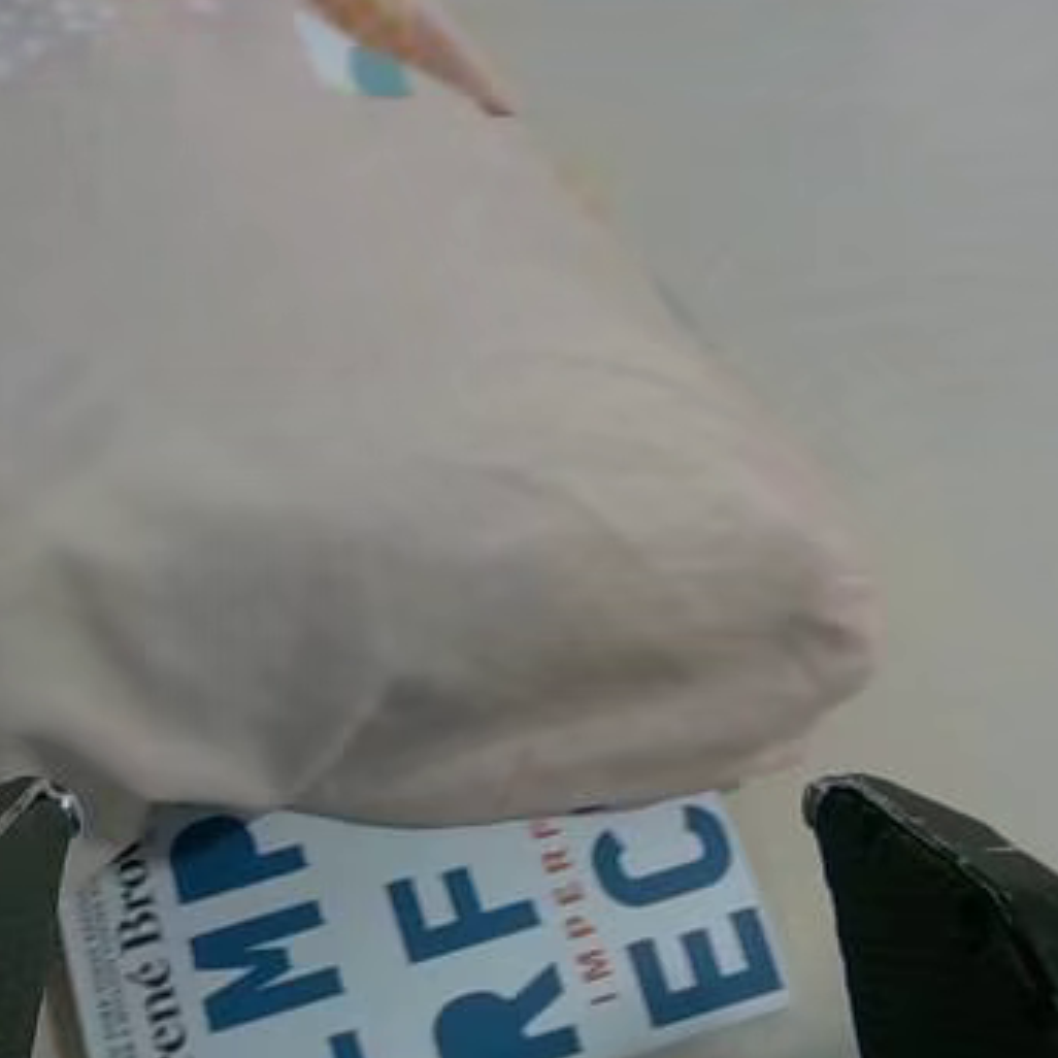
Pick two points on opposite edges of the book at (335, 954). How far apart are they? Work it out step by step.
Real span ~ 20.4 cm
Edges: (84, 1032), (734, 831)
Span in the image = sqrt((734 - 84)**2 + (1032 - 831)**2) = 680 px
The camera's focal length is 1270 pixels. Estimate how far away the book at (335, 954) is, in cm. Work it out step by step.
Distance = focal length * real span / span in the image = 1270 * 20.4 / 680 = 38.1 cm
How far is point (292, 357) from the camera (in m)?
0.32
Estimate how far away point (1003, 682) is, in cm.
42.3
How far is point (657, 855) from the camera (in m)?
0.38
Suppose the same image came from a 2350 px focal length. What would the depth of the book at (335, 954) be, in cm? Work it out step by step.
Distance = focal length * real span / span in the image = 2350 * 20.4 / 680 = 70.5 cm
